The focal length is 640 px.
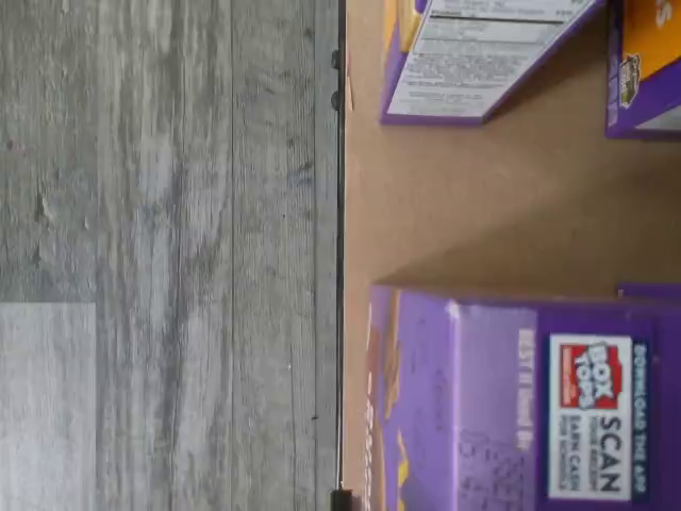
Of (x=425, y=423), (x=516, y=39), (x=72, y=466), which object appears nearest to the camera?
(x=425, y=423)

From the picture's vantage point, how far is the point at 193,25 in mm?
366

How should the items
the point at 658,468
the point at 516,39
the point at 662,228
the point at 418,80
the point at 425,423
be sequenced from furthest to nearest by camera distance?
the point at 662,228
the point at 418,80
the point at 516,39
the point at 425,423
the point at 658,468

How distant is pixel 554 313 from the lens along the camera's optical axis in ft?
0.326

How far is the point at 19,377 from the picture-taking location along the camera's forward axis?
361mm

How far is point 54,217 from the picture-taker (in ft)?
1.187

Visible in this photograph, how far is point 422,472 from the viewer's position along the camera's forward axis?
0.411ft

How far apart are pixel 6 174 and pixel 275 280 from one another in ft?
0.526

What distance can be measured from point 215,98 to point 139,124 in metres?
0.045

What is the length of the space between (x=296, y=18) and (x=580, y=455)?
0.326 metres

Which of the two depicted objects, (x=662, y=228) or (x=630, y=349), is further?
(x=662, y=228)

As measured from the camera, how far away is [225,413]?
0.365m

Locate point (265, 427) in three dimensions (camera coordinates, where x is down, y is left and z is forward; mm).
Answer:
(91, 48, 366)

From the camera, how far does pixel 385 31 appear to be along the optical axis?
0.855ft

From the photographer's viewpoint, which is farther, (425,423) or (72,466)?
(72,466)

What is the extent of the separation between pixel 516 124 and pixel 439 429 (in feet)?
0.723

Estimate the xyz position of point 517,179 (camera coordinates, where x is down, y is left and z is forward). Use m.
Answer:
(-0.041, -0.079, 0.301)

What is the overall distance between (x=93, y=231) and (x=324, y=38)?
17.0 cm

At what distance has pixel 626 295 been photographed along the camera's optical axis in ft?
0.942

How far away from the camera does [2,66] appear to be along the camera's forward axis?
36.2 centimetres

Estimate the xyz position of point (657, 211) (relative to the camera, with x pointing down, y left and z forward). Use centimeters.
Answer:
(-2.6, -14.4, 30.2)

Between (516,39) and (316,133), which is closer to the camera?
(516,39)

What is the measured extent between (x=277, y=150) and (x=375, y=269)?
109mm
